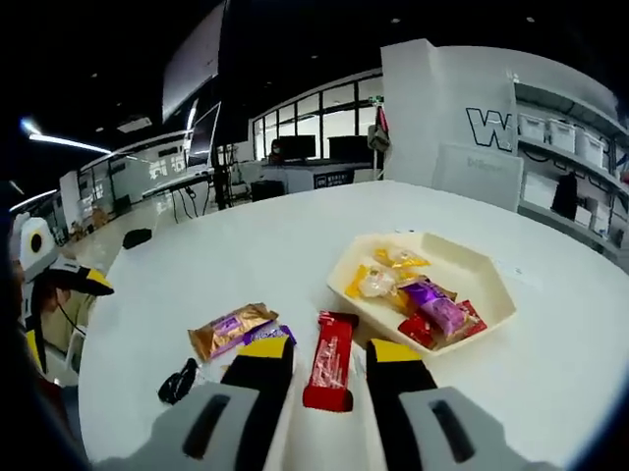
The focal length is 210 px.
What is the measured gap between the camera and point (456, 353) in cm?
13.9

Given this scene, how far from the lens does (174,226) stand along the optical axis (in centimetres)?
47.2

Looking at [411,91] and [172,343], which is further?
[411,91]

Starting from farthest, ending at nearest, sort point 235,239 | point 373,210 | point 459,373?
point 373,210 > point 235,239 > point 459,373

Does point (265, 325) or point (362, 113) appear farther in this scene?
point (362, 113)

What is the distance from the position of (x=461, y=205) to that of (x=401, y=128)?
192.6cm

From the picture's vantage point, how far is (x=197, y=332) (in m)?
0.16

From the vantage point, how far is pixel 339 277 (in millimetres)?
206

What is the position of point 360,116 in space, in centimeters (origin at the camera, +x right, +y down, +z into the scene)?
(57.0, -220.3, 299.9)

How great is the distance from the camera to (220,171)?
0.70 metres

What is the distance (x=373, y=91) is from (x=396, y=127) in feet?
3.98

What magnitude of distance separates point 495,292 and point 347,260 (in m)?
0.18

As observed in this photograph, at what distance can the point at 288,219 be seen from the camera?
471 mm

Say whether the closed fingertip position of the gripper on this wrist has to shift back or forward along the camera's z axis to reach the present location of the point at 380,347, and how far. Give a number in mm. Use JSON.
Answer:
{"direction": "back", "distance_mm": 31}

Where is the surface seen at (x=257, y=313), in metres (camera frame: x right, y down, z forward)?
(-0.066, 0.066, 0.185)

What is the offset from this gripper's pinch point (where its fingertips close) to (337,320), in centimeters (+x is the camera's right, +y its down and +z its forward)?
(-0.2, 1.1, 4.6)

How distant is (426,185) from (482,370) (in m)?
2.36

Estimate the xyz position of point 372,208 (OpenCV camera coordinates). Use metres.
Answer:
(0.123, -0.098, 0.534)

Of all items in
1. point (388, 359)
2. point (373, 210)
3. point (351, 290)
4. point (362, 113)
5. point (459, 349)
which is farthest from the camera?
point (362, 113)

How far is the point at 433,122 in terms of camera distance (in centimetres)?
176.1

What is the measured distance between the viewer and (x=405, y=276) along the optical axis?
0.678 ft

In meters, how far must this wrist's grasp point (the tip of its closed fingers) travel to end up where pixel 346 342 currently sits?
0.03

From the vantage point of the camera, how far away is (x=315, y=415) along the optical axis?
0.343 feet

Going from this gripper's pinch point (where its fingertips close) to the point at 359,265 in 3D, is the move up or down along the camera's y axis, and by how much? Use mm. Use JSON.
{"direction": "up", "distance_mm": 32}

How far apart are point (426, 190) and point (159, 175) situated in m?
6.49

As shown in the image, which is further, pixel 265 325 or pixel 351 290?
pixel 351 290

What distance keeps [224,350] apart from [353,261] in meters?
0.17
